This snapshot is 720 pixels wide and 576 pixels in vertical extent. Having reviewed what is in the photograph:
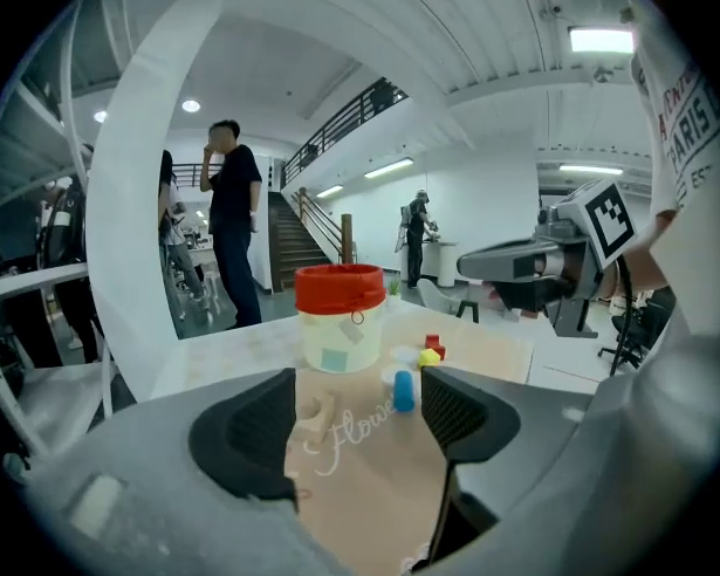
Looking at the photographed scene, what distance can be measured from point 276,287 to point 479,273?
8.879 feet

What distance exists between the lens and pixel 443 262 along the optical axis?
278.1 cm

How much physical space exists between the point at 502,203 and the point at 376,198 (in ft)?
8.942

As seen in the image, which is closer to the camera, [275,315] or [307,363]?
[307,363]

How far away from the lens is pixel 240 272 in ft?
3.552

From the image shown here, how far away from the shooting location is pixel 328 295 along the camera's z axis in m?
0.278

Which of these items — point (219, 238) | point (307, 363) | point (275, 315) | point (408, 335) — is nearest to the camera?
point (307, 363)

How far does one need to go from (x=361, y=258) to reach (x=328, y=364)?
454.2 centimetres

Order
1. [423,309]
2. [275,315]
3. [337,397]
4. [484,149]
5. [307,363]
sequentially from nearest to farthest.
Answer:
[337,397] → [307,363] → [423,309] → [275,315] → [484,149]

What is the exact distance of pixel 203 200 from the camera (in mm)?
3745

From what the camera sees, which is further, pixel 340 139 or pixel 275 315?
pixel 340 139

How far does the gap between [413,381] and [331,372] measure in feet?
0.499

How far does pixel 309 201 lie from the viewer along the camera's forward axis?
4176 millimetres

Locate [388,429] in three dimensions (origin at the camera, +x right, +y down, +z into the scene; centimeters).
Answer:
(3.8, 19.1, 20.2)

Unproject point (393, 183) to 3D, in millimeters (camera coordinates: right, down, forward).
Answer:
(764, -2343, 3562)

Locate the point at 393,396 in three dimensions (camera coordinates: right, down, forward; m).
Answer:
(0.053, 0.169, 0.248)

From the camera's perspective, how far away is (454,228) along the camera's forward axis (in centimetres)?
286.1

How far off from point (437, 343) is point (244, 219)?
1322 mm

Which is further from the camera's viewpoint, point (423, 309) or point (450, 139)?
point (450, 139)

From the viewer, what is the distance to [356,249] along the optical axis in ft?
15.812

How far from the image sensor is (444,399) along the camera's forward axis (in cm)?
6.8

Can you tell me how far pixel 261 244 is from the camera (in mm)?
2282

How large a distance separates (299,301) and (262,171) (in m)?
2.885
